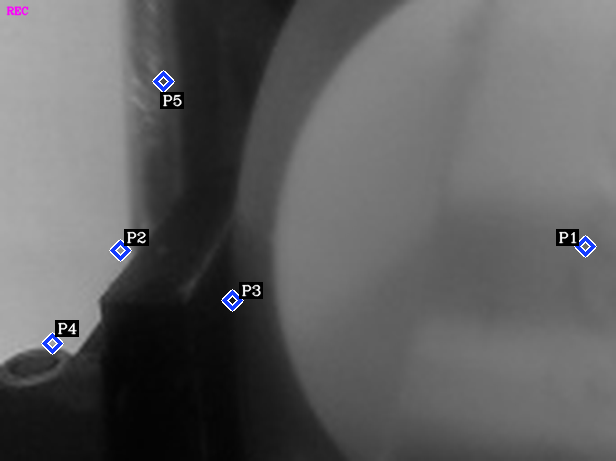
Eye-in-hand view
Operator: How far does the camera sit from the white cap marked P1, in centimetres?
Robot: 5.4 cm.
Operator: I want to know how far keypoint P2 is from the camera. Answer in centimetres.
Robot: 27.9 cm.
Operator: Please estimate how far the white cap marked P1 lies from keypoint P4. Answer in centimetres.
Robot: 26.1 cm.
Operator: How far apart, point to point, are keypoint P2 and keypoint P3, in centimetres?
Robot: 20.5 cm.
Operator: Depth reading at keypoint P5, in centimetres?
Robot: 9.9 cm.
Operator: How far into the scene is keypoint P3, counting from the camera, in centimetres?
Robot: 8.2 cm.
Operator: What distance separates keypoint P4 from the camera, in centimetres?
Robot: 28.9 cm.
